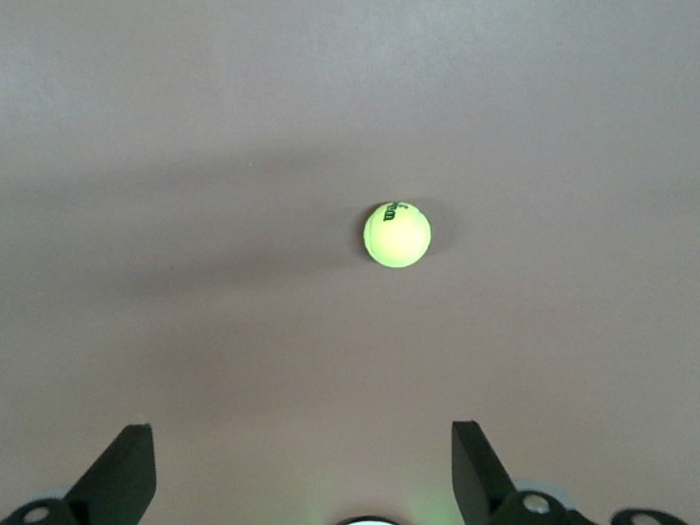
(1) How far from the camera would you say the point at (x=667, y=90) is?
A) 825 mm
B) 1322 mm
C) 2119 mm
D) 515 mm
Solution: D)
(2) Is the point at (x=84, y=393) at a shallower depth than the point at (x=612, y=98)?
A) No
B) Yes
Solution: A)
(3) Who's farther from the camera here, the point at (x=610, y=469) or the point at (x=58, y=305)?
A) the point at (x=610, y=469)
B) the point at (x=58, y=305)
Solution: A)
